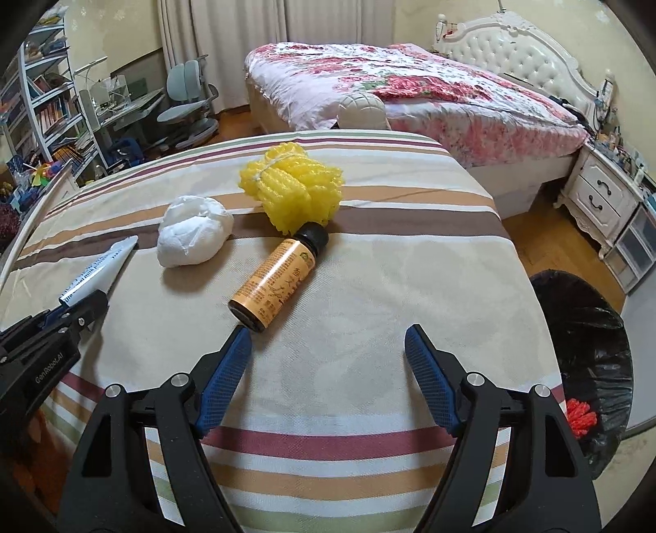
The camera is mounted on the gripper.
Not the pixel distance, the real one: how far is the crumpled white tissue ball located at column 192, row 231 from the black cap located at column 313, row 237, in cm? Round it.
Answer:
7 cm.
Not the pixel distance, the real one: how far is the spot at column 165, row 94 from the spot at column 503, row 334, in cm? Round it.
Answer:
279 cm.
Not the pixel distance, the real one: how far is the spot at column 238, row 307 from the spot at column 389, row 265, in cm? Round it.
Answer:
9 cm.
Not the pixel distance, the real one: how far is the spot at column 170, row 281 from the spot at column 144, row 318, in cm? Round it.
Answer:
3 cm.
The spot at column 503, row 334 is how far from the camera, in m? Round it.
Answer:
0.12 m.
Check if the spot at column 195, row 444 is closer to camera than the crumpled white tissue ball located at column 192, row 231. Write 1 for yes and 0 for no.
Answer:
1
